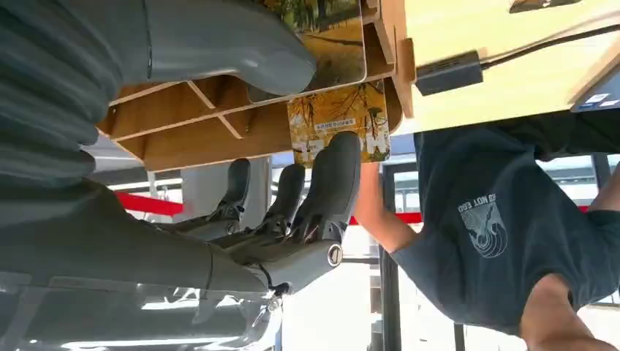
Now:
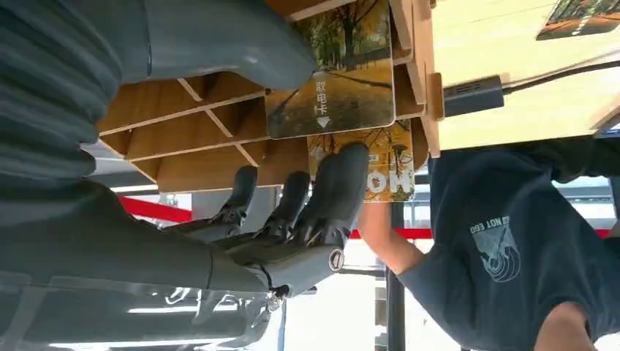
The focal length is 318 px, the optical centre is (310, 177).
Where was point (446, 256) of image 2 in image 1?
[436, 234]
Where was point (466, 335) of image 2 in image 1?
[457, 310]
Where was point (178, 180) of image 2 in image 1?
[164, 159]
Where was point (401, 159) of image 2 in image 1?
[377, 121]
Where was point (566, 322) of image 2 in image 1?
[550, 292]
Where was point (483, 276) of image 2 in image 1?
[472, 252]
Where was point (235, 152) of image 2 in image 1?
[219, 124]
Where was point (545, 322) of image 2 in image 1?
[531, 293]
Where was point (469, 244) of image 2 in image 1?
[457, 222]
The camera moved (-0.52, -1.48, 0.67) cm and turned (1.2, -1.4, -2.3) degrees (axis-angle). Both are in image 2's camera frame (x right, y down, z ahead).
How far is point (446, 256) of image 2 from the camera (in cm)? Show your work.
Match in image 1: (436, 234)
Lens distortion: small
With the camera's turn undone = (436, 234) rotated by (-1.2, 1.4, 2.3) degrees = (443, 247)
Shift in y = 247 − 256 = -9 px, too small to triangulate
Depth ≈ 62.2 cm
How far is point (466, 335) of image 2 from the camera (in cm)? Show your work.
Match in image 1: (457, 310)
Lens distortion: small
With the camera's turn undone = (457, 310) rotated by (-1.2, 1.4, 2.3) degrees = (462, 326)
Shift in y = 326 − 335 = -9 px, too small to triangulate
Depth ≈ 57.8 cm
